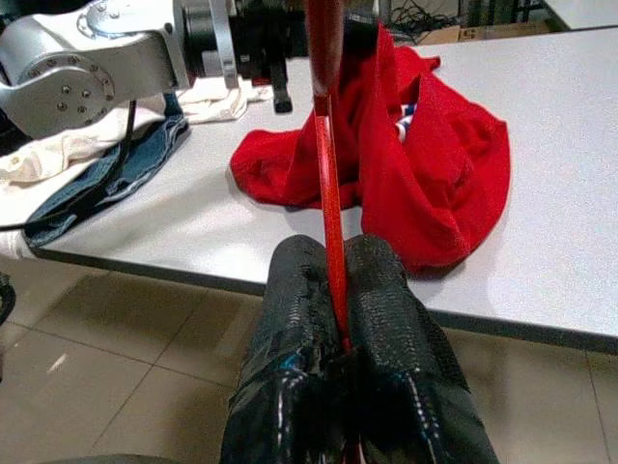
Depth to pixel [239, 59], please. (Unit: cm) No need to be exact. Answer in JSON.
=> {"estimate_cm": 28}
Is pixel [249, 244] less than 20cm out from the lens? Answer in JSON.
=> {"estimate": false}
What is the depth value of pixel [102, 262]? (Unit: cm) No need to be exact. Answer in JSON.
=> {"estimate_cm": 38}
how far apart pixel [157, 52] and pixel [315, 201]
(Unit: cm) No need to be exact. Answer in JSON.
=> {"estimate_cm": 18}
